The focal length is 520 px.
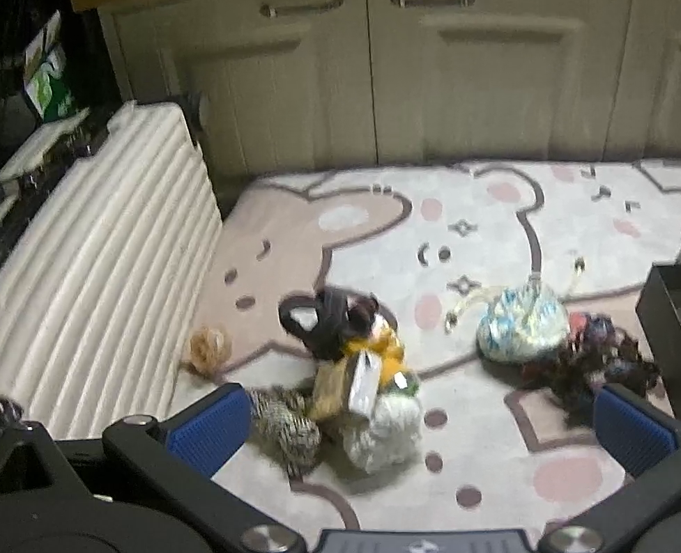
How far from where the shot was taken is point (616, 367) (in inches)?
15.52

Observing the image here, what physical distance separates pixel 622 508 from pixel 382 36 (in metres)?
0.665

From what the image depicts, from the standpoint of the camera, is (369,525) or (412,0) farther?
(412,0)

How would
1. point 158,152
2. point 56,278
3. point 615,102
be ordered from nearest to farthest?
point 56,278 < point 158,152 < point 615,102

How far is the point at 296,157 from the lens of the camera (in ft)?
2.523

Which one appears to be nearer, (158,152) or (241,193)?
(158,152)

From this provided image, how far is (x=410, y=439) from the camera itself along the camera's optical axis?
417 millimetres

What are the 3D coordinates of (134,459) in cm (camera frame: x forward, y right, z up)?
(8.4, -3.8, -3.2)

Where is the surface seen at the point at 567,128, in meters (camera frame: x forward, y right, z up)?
(0.693, 0.331, 0.221)

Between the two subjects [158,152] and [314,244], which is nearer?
[158,152]

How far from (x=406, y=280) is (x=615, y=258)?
0.258 metres

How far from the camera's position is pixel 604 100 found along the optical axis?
65.2 cm

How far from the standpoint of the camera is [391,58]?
0.649 metres

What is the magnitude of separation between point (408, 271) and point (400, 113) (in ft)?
0.823

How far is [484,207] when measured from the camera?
659 millimetres

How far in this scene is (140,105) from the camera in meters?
0.595

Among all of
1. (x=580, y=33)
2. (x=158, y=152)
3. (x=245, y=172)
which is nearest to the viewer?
(x=158, y=152)

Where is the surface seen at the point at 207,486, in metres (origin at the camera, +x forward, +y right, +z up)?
(0.077, -0.022, -0.033)

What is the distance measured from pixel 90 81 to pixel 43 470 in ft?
2.514

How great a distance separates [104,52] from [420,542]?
2.575ft

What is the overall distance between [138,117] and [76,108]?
0.733ft

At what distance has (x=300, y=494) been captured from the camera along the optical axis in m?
0.424

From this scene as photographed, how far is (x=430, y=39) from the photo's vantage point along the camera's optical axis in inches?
24.58
